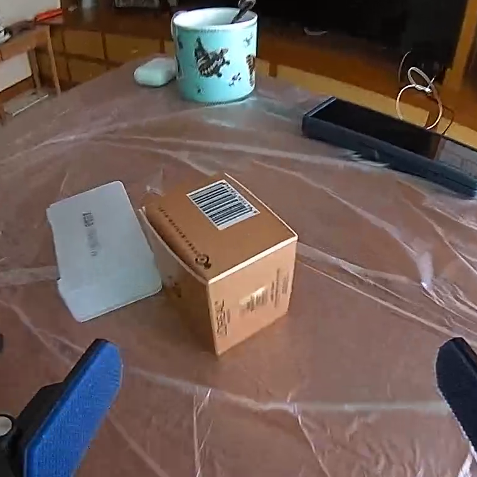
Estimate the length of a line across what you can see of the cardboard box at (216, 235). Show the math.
Physical size ≈ 7.8 cm
Edge pixels: (186, 185), (269, 325)
Size in the image = √((269 − 186)² + (325 − 185)²) = 163 px
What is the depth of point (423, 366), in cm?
18.1
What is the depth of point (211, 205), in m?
0.169
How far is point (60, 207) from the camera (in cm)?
21.2
